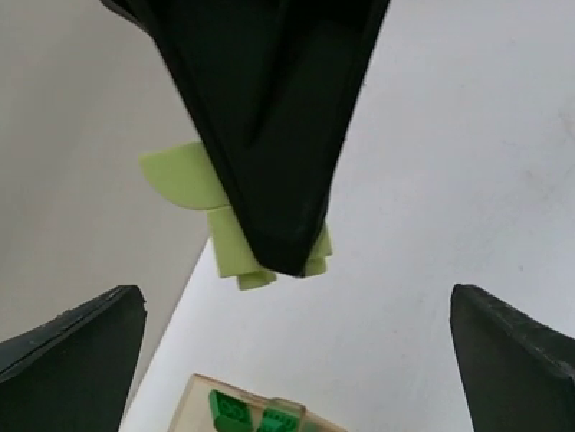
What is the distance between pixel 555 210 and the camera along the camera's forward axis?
1.484 feet

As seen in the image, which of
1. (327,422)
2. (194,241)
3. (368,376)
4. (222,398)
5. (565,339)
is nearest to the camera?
(565,339)

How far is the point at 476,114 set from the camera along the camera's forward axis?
0.572 m

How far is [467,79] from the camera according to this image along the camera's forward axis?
1.997ft

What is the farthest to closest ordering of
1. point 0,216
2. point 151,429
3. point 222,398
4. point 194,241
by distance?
1. point 194,241
2. point 151,429
3. point 0,216
4. point 222,398

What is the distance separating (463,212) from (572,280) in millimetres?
127

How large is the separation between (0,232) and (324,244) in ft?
1.827

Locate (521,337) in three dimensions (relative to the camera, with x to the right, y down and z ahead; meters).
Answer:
(0.042, 0.022, 0.099)

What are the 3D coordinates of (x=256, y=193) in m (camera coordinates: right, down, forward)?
(-0.008, -0.006, 0.145)

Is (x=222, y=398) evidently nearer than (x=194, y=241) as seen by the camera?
Yes

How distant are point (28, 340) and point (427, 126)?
558 millimetres

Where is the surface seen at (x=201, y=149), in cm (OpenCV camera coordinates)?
(-2.3, -1.8, 15.4)

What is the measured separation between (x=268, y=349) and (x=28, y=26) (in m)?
0.435

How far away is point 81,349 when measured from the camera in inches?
4.49

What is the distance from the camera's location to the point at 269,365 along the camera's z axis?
0.580 m

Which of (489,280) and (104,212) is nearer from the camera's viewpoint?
(489,280)

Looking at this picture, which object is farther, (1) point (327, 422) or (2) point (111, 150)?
(2) point (111, 150)

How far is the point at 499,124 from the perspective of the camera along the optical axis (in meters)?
0.544

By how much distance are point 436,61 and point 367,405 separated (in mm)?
407

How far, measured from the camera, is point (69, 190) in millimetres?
659

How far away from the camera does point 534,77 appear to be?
0.546 metres

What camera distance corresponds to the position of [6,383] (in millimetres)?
88

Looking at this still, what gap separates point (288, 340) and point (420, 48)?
1.285ft
